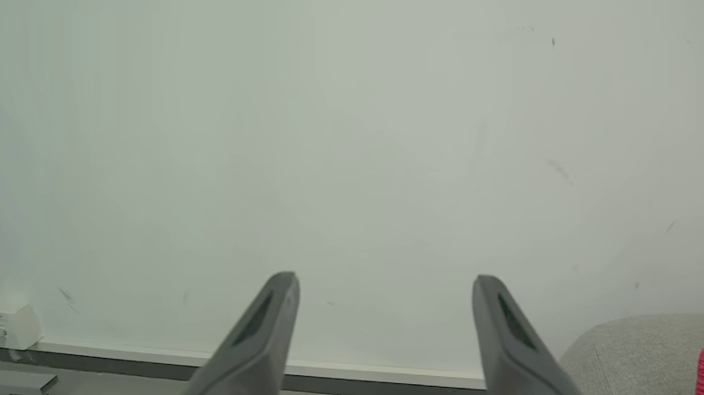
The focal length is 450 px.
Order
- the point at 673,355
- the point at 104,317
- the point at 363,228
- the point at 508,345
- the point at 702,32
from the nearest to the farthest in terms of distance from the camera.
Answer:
the point at 508,345 → the point at 673,355 → the point at 702,32 → the point at 363,228 → the point at 104,317

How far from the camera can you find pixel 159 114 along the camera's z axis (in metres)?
0.734

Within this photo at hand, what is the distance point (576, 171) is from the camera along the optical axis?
0.595 metres

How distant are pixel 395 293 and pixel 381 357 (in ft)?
0.448

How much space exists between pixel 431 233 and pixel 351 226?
0.127 metres

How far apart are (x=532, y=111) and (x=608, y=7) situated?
145mm

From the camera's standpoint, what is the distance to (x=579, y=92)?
0.569m

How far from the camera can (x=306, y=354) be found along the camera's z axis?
80.2 centimetres

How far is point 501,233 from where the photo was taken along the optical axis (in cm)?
64.6

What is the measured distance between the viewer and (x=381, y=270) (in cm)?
71.3

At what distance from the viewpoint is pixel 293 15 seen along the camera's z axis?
640mm

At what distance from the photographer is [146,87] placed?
0.727 m

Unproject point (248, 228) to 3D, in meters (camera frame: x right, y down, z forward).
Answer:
(-0.173, 0.054, 0.753)

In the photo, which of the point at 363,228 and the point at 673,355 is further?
the point at 363,228

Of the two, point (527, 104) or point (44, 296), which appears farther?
point (44, 296)

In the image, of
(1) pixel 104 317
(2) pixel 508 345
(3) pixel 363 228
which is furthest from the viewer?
(1) pixel 104 317

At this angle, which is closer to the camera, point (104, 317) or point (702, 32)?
point (702, 32)

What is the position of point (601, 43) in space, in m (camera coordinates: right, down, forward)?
(0.308, -0.191, 0.548)

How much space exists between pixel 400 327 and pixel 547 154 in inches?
14.38

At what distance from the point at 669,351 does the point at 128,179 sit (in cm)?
80.1

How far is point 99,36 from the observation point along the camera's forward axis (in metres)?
0.724

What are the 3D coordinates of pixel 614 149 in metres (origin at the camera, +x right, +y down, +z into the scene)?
(0.351, -0.065, 0.574)

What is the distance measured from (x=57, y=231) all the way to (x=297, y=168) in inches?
19.68
